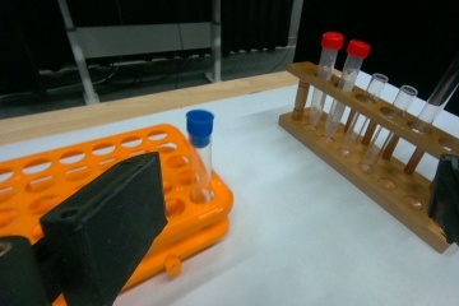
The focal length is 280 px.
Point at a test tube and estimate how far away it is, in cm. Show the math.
Position in the image: (199, 117)
Edge pixels: (190, 156), (211, 156)
Apparent size = 211 - 190 = 21 px
Real size: about 1.3 cm
Distance from the camera = focal length * real size / apparent size = 280 * 1.3 / 21 = 17.3 cm
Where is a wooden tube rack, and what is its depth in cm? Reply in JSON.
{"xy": [394, 185], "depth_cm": 28.9}
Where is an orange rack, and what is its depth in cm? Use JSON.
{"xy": [42, 176], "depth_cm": 19.9}
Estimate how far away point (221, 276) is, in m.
0.205
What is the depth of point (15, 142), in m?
0.323
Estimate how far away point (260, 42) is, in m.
2.459
